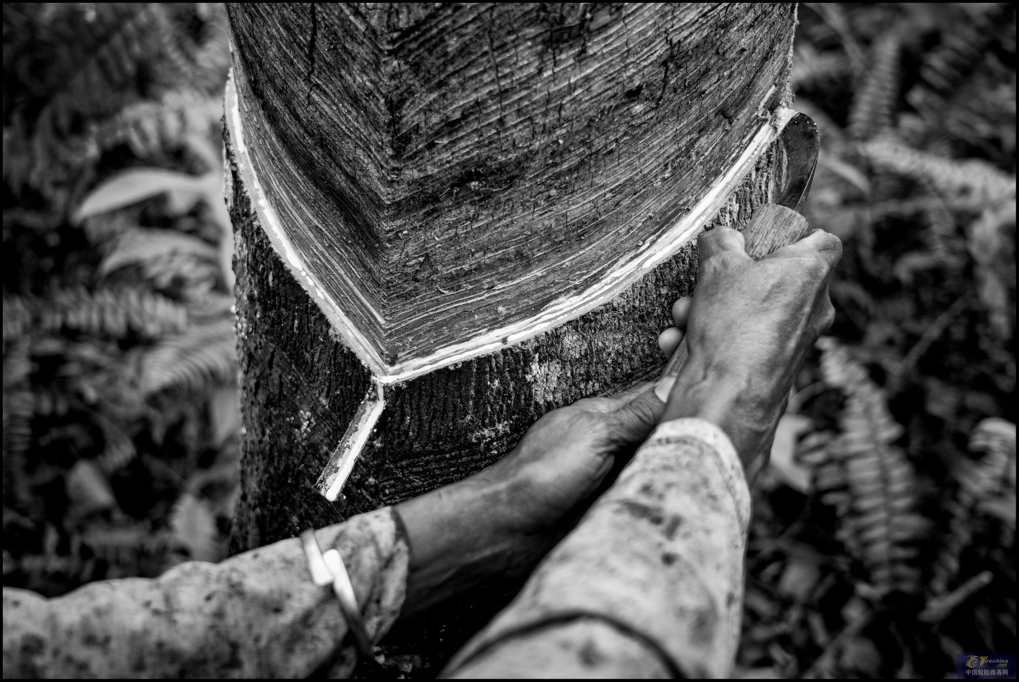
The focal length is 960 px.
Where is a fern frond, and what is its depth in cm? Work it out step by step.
Pixel: (870, 479)
Edges: (834, 341), (897, 592)
Apparent size = sqrt((897 - 834)^2 + (592 - 341)^2) = 259 px
Actual size ≈ 25.5 cm
Depth = focal length * actual size / apparent size = 960 * 25.5 / 259 = 94.5 cm
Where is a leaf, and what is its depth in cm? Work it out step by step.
Pixel: (137, 190)
Edges: (75, 212), (204, 177)
Apparent size = sqrt((204 - 75)^2 + (212 - 177)^2) = 134 px
Actual size ≈ 14.8 cm
Depth = focal length * actual size / apparent size = 960 * 14.8 / 134 = 106.0 cm
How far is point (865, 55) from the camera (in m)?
1.442
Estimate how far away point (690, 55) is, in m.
0.414
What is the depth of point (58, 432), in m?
1.036
